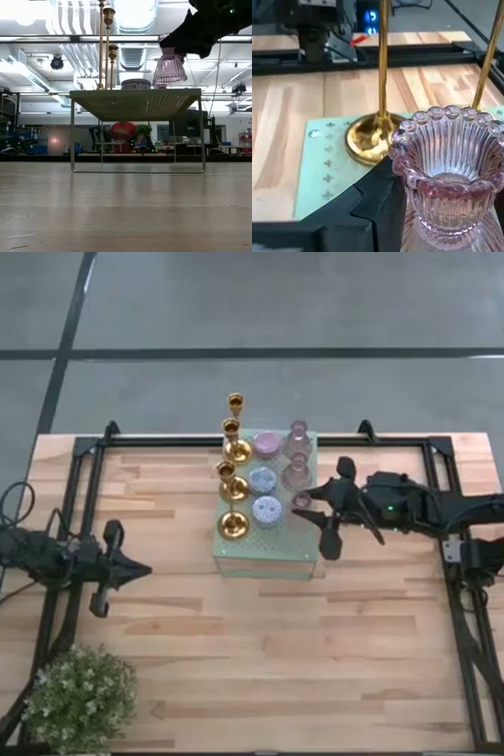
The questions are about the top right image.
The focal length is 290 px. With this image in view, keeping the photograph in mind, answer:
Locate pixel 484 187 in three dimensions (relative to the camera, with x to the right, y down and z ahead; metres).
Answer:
(0.029, 0.017, 0.075)

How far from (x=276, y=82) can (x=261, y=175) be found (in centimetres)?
23.1

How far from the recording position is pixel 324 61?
1.982ft

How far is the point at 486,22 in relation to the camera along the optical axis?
3.07m

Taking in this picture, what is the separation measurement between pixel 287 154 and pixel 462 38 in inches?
21.50

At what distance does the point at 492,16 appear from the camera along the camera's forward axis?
10.565ft

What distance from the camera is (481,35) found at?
281.4 cm

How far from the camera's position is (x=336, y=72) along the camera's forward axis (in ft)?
2.02

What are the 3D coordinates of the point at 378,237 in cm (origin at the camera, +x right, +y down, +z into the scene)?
(0.0, 2.5, 6.5)

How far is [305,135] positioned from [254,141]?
0.22 m

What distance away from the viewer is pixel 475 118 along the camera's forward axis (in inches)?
3.89

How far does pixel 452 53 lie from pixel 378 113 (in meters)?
0.47

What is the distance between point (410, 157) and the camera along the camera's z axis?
96 mm

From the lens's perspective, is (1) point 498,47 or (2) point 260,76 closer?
(2) point 260,76

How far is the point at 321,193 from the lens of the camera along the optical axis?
22.6 cm

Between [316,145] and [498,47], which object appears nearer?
[316,145]

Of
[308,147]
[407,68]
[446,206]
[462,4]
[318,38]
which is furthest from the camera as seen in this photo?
[462,4]

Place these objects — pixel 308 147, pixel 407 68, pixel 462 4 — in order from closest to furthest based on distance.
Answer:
pixel 308 147 → pixel 407 68 → pixel 462 4

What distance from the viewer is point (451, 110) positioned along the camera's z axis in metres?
0.10

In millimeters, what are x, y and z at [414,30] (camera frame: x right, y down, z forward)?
(365, -967, 2848)

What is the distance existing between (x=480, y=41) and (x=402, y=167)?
116.57 inches

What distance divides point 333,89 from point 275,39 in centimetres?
24.1
